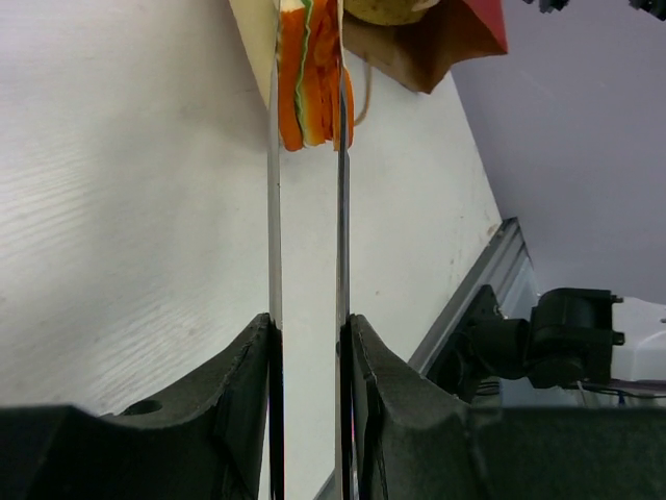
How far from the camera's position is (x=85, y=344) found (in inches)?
7.65

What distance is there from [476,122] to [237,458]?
0.66m

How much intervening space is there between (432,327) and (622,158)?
38.6 cm

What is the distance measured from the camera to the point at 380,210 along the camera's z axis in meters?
0.40

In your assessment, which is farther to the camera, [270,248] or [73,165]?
[270,248]

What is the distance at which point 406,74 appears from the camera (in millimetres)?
472

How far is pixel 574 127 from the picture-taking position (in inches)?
22.65

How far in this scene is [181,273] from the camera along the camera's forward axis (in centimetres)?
23.6

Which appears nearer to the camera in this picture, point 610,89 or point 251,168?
point 251,168

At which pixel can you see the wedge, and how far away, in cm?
(310, 73), 19.8 cm

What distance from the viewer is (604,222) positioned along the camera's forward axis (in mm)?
610

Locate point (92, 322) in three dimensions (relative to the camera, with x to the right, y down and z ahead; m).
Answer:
(-0.122, 0.034, 0.198)

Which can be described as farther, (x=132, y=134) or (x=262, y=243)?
(x=262, y=243)

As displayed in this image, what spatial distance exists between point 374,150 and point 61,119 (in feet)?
0.89

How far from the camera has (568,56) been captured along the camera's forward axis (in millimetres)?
542

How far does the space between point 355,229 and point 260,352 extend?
0.27 m

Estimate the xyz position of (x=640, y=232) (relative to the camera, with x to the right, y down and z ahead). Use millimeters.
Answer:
(442, -30, 589)

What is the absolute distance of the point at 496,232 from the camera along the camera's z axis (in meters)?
0.64
